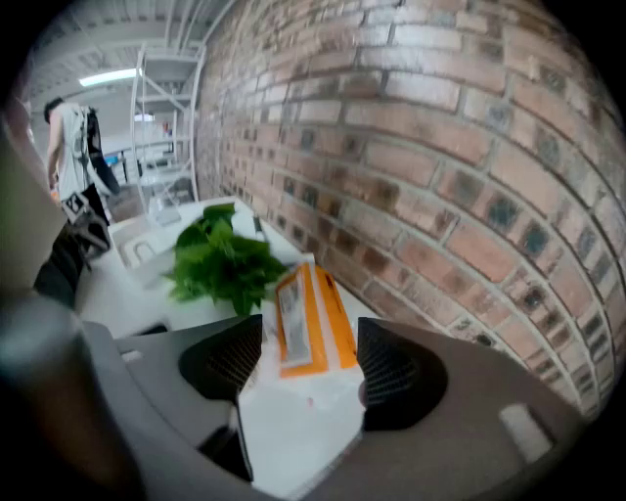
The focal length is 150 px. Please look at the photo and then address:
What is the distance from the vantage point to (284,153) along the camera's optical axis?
0.34 metres

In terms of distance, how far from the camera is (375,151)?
20.6 cm

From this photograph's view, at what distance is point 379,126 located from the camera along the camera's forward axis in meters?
0.19

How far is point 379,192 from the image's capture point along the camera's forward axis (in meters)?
0.23

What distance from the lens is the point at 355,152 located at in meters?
0.23

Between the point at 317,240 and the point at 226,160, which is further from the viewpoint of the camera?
the point at 226,160

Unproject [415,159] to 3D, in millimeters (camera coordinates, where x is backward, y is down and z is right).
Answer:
(-172, -130, 150)

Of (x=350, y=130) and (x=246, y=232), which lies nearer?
(x=350, y=130)

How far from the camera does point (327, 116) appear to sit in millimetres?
234

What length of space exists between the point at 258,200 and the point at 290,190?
0.576 ft

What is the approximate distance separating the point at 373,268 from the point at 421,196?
0.15 m

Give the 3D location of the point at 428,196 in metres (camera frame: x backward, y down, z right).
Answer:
(-0.177, -0.075, 0.169)

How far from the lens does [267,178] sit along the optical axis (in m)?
0.42

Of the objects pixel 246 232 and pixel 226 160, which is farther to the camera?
pixel 226 160

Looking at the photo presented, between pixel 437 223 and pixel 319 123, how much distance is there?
0.29 metres

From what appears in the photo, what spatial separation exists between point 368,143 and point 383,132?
0.102ft

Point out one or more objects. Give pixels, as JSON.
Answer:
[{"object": "tissue pack", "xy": [306, 293]}]

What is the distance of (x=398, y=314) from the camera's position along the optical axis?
0.26 meters
